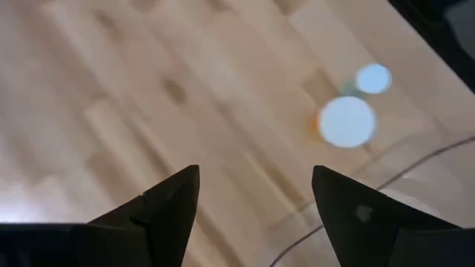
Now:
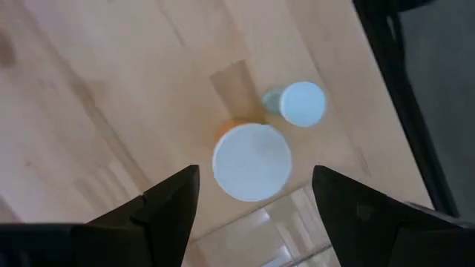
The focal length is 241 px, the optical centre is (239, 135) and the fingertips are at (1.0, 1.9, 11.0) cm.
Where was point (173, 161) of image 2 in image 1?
[285, 144]
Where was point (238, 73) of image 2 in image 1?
[319, 76]
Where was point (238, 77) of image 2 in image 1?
[319, 79]
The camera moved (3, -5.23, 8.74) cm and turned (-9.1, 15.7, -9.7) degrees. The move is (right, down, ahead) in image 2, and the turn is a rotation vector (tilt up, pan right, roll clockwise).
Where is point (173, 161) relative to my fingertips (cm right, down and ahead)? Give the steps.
Same point in image 1: (285, 144)
Lens distortion: small
Corrected for the turn = (285, 144) rotated by (9.1, -15.7, 9.7) degrees = (220, 108)
Parallax in y = 108 − 161 = -53 px
Pixels from centre = 108 − 135 = -27 px
Depth = (focal length × move down − pixels from centre × move ahead) ÷ parallax = (241 × (-5.23) − (-27) × 8.74) ÷ (-53) = (-1260.43 − (-235.98)) ÷ (-53) = -1024.45 ÷ (-53) = 19.3 cm
Right of the camera = (x − centre x) × depth ÷ focal length = (173 − 239) × 19.3 ÷ 241 = -5.3 cm
Down from the camera = (y − centre y) × depth ÷ focal length = (161 − 135) × 19.3 ÷ 241 = 2.1 cm
From the fingertips = (right, down, depth) − fingertips = (-5.3, 2.1, 19.3) − (1.0, 1.9, 11.0) = (-6.3, 0.2, 8.3) cm
Would closing now pinch that exact spot? no
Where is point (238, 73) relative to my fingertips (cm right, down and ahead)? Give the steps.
Same point in image 1: (319, 76)
Lens distortion: small
Corrected for the turn = (319, 76) rotated by (9.1, -15.7, 9.7) degrees = (264, 47)
Parallax in x = 264 − 238 = 26 px
Pixels from centre = 264 − 239 = 25 px
Depth = (focal length × move right − pixels from centre × move ahead) ÷ parallax = (241 × 3 − 25 × 8.74) ÷ 26 = (723 − 218.5) ÷ 26 = 504.5 ÷ 26 = 19.4 cm
Right of the camera = (x − centre x) × depth ÷ focal length = (238 − 239) × 19.4 ÷ 241 = -0.1 cm
Down from the camera = (y − centre y) × depth ÷ focal length = (73 − 135) × 19.4 ÷ 241 = -5.0 cm
From the fingertips = (right, down, depth) − fingertips = (-0.1, -5.0, 19.4) − (1.0, 1.9, 11.0) = (-1.1, -6.9, 8.4) cm
Would closing now pinch that exact spot? no
